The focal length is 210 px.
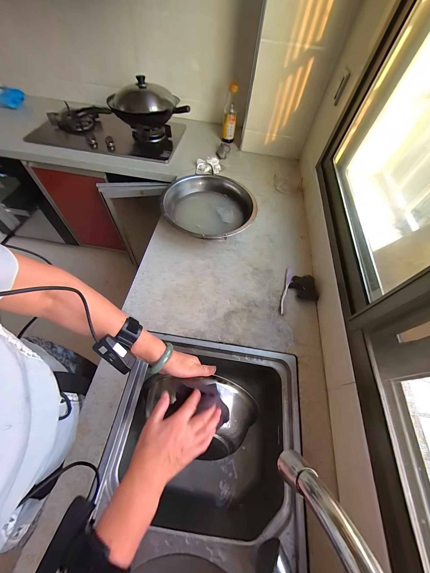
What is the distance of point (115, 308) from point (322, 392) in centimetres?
52.6

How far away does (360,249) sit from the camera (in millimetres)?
537

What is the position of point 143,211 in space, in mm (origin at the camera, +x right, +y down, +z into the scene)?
(-391, -409, 1153)

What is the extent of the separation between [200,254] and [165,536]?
68.6 centimetres

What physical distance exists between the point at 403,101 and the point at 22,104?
5.862 ft

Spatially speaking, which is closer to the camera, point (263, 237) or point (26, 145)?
point (263, 237)

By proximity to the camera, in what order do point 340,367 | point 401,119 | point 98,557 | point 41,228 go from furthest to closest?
1. point 41,228
2. point 401,119
3. point 340,367
4. point 98,557

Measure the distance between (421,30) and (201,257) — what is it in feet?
2.702

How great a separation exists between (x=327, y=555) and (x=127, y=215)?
1.397 m

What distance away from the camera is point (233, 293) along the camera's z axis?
0.676 m

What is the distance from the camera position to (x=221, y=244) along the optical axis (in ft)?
2.558

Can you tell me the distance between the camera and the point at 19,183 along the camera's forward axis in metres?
1.154

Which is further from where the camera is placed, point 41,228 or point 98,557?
point 41,228

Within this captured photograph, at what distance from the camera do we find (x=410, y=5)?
19.83 inches

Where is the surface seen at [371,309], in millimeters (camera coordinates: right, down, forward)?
(319, 47, 433)

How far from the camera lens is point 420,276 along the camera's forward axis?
338mm

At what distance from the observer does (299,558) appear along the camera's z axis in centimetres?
39.1

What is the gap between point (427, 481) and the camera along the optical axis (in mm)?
364

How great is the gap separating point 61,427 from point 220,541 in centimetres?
37.7

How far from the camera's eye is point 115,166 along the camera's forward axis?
39.43 inches

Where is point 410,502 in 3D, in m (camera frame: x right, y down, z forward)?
(0.288, 0.318, 0.312)

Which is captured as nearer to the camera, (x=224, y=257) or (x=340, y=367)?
(x=340, y=367)

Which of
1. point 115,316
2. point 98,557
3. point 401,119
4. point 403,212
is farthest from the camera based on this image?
point 403,212
